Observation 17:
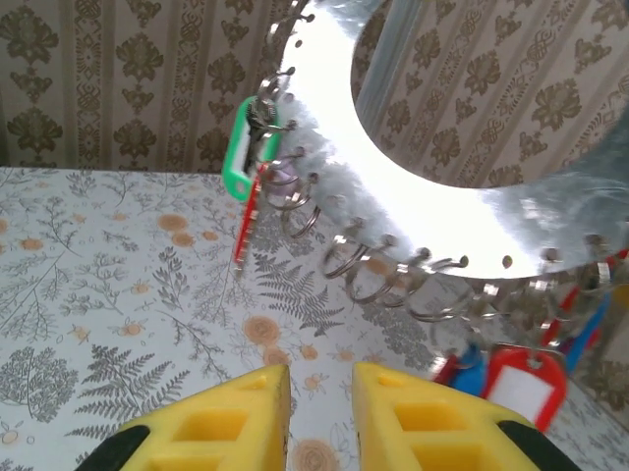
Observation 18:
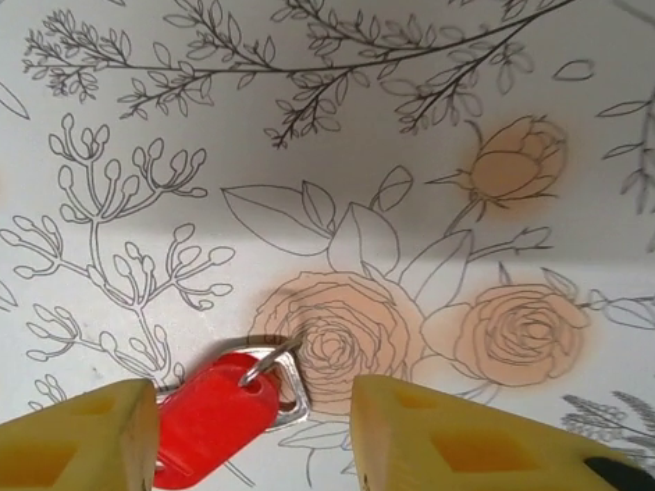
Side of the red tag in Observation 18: left.
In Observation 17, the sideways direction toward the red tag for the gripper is right.
